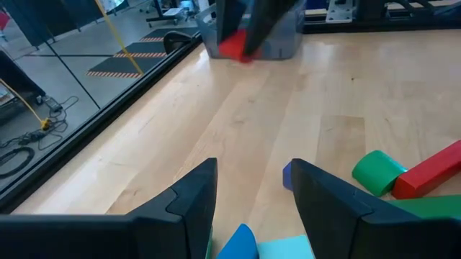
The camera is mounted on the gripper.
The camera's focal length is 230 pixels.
How much approach distance remains between the fingertips and the green cylinder @ (377, 171) in centimeters? Use a full sentence. The forward offset of the green cylinder @ (377, 171) from the gripper's fingertips along the gripper's pointing direction is 8.0 cm.
How much approach distance remains between the fingertips and the blue half-round block @ (240, 247) in centimeters? Use a full sentence. The forward offset of the blue half-round block @ (240, 247) from the gripper's fingertips along the gripper's pointing direction is 2.5 cm.
How much approach distance remains between the fingertips and the light blue block @ (292, 247) in centimeters? Use a full sentence. The forward offset of the light blue block @ (292, 247) from the gripper's fingertips along the gripper's pointing direction is 2.9 cm.
How much approach distance remains between the fingertips and the green block @ (442, 206) in centimeters? Use a full sentence. The forward offset of the green block @ (442, 206) from the gripper's fingertips along the gripper's pointing direction is 4.6 cm.
What's the left-right separation from the fingertips to the blue half-round block @ (240, 247) in centimeters? Use a full sentence. The sideways correction needed to align the end effector with the blue half-round block @ (240, 247) is 0.4 cm to the left.
how far to strafe and how far to raise or lower to aim at the green block @ (442, 206)
(in centimeters) Use a full sentence. The alignment correction needed for the green block @ (442, 206) in the end effector's frame is 14.5 cm to the right and 5.5 cm down.
